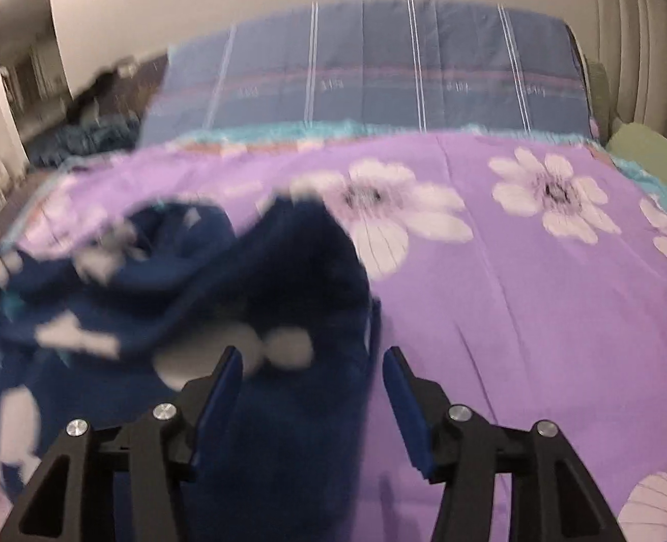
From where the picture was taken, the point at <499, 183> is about 42 cm away.
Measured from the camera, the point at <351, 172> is 43 cm away.
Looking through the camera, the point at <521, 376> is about 17 cm away.
